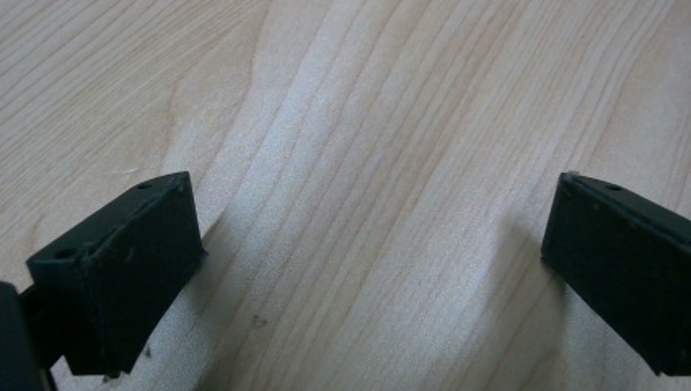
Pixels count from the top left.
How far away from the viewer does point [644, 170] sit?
10.5 centimetres
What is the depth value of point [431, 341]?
9.1 centimetres
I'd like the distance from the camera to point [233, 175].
10.3 centimetres
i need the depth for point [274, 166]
10.4 centimetres
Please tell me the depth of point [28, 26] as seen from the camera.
12.4 centimetres
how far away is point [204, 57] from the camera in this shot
11.9 centimetres
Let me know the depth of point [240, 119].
11.0 centimetres
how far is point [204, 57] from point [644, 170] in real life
14.3 centimetres
